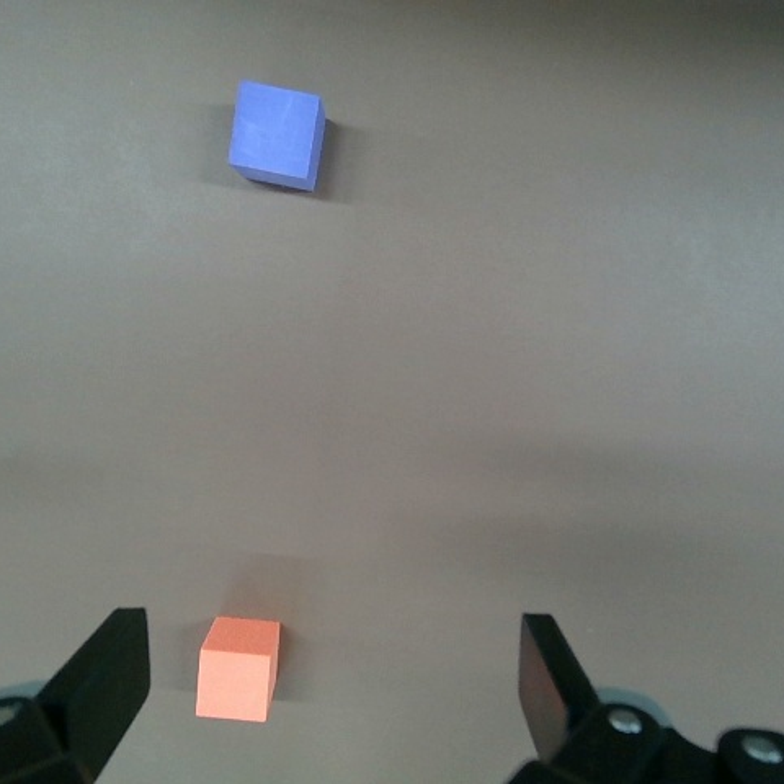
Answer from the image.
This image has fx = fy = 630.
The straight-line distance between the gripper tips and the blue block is 40 cm.
